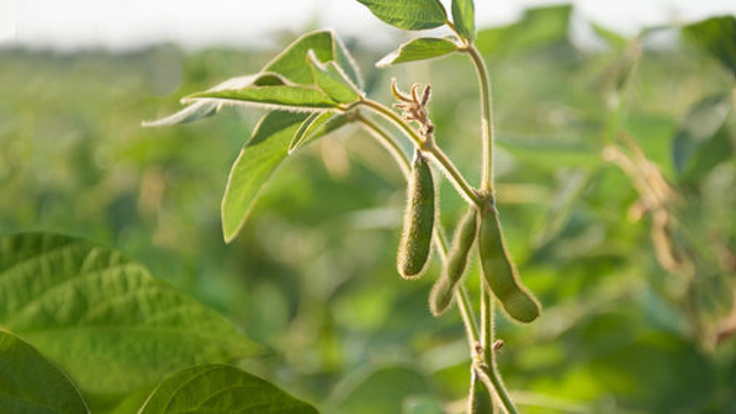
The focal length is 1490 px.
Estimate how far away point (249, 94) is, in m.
0.512
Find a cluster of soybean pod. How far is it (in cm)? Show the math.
Pixel: (461, 239)
Opposite edges: (391, 88), (519, 321)
Apparent size = sqrt((519 - 391)^2 + (321 - 88)^2) = 266 px
True size ≈ 9.0 cm
Distance = focal length * true size / apparent size = 1490 * 9.0 / 266 = 50.4 cm
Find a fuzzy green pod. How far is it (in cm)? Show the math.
Pixel: (417, 220)
Opposite edges: (411, 277), (423, 156)
Apparent size = sqrt((423 - 411)^2 + (277 - 156)^2) = 122 px
True size ≈ 4.1 cm
Distance = focal length * true size / apparent size = 1490 * 4.1 / 122 = 50.1 cm
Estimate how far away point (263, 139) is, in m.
0.548
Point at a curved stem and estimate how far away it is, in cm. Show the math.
Pixel: (437, 235)
Opposite edges: (359, 112), (472, 354)
Apparent size = sqrt((472 - 359)^2 + (354 - 112)^2) = 267 px
True size ≈ 9.9 cm
Distance = focal length * true size / apparent size = 1490 * 9.9 / 267 = 55.2 cm
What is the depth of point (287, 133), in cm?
54.7
